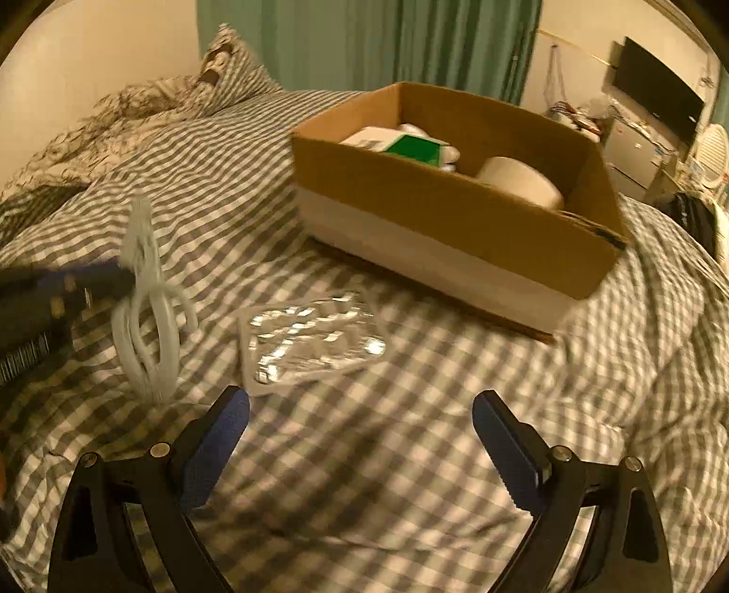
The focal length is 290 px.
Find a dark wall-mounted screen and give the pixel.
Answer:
[657, 102]

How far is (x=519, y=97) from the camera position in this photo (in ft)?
4.713

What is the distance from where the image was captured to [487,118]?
24.1cm

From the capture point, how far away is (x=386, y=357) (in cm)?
17.9

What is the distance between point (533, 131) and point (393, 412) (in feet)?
0.947

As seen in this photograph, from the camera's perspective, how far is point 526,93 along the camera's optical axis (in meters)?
1.389

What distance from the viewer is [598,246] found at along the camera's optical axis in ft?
0.364

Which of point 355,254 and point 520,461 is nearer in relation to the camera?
point 520,461

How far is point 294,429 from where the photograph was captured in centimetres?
16.0

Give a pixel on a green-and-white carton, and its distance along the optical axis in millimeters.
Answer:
(410,147), 203 millimeters

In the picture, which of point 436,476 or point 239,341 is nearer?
point 436,476

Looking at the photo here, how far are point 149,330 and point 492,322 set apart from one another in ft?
0.809

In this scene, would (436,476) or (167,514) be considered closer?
(167,514)

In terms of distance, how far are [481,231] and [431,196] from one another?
1.29 inches

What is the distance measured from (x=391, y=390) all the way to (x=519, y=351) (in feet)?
0.313

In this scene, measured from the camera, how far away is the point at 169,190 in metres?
0.269

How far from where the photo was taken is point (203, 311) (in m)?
0.204

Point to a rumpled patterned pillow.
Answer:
[230,71]

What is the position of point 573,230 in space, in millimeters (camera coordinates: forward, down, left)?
(114, -33, -103)

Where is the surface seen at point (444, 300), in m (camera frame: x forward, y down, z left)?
(0.206, 0.003, -0.058)
